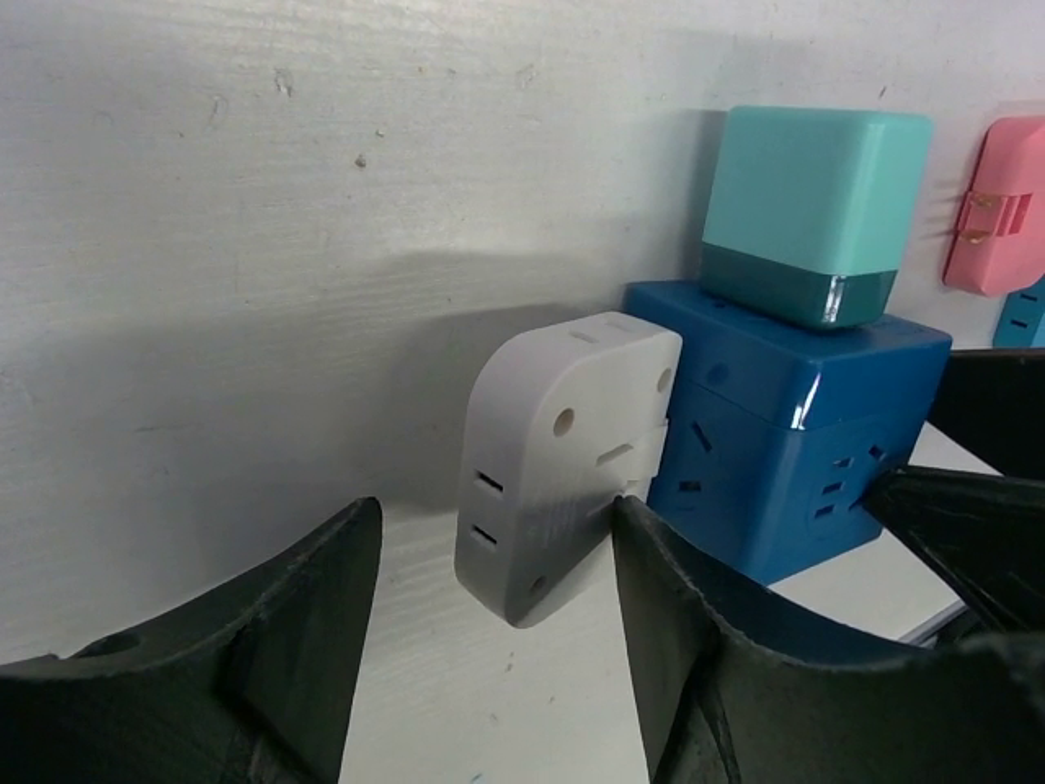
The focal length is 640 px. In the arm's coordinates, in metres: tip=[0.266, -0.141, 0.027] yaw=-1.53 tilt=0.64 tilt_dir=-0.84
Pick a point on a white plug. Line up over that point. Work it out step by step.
White plug: at (564, 466)
Spot straight below the gripper: (497, 502)
Error right in the picture: about 0.004 m
Error up in the picture: about 0.020 m
Picture right, in the arm's axes = (cos(yaw), sin(yaw)) = (cos(-1.53), sin(-1.53)) = (0.041, -0.999)
Picture up, in the arm's axes = (-sin(yaw), cos(yaw)) = (0.999, 0.041)
Move = error right * picture right + error up * picture up = 0.004 * (0.041, -0.999) + 0.020 * (0.999, 0.041) = (0.020, -0.003) m
Target = tip + move = (0.266, -0.141) + (0.020, -0.003) = (0.286, -0.144) m
Distance to move = sqrt(0.020^2 + (-0.003)^2) = 0.02022 m
Already lined up (within 0.02 m)? 0.02022 >= 0.02, so no
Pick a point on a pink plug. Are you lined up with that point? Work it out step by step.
Pink plug: at (1000, 204)
Spot straight below the gripper: (497, 502)
Error right in the picture: about 0.209 m
Error up in the picture: about 0.052 m
Picture right, in the arm's axes = (cos(yaw), sin(yaw)) = (cos(-1.53), sin(-1.53)) = (0.041, -0.999)
Picture up, in the arm's axes = (-sin(yaw), cos(yaw)) = (0.999, 0.041)
Move = error right * picture right + error up * picture up = 0.209 * (0.041, -0.999) + 0.052 * (0.999, 0.041) = (0.061, -0.207) m
Target = tip + move = (0.266, -0.141) + (0.061, -0.207) = (0.327, -0.348) m
Distance to move = sqrt(0.061^2 + (-0.207)^2) = 0.216 m
Lined up (within 0.02 m)? 0.216 >= 0.02, so no
